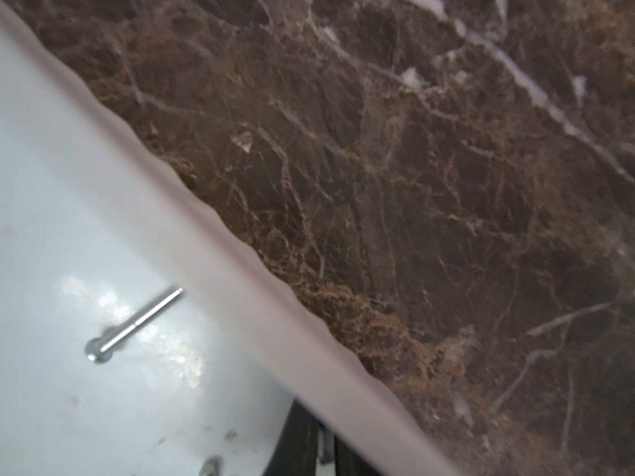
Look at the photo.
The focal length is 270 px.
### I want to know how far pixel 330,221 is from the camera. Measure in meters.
About 0.096m.

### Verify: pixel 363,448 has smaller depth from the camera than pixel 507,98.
Yes.

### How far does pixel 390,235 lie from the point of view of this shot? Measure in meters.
Roughly 0.099m from the viewpoint.

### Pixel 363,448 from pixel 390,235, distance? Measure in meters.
approx 0.062m

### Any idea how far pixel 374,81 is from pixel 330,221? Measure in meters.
Estimated: 0.048m.

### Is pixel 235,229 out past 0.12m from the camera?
No.

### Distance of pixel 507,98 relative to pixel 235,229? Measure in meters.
The distance is about 0.112m.

